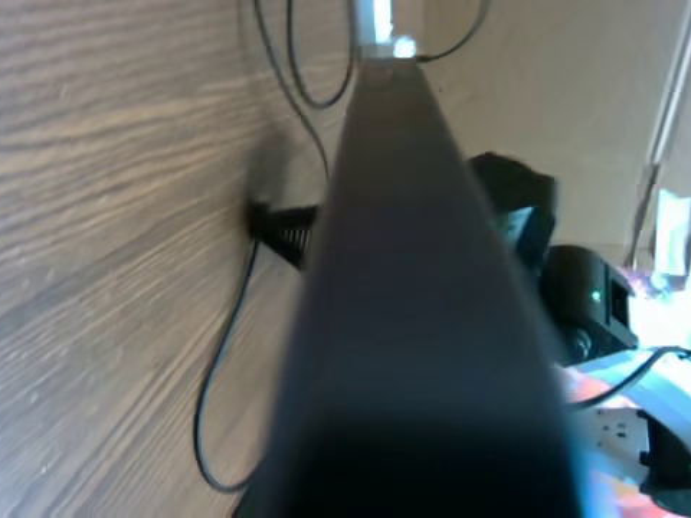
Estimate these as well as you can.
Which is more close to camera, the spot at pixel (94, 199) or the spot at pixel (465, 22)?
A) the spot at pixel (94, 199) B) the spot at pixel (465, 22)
A
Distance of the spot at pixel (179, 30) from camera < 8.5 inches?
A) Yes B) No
B
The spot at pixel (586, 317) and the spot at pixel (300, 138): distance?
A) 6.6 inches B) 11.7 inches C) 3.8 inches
B
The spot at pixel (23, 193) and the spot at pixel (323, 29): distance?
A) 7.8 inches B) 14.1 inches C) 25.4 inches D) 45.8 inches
B
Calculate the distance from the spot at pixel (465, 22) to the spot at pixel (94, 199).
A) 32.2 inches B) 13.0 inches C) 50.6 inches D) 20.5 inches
A
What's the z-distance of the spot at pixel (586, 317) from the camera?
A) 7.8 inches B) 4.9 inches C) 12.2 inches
C
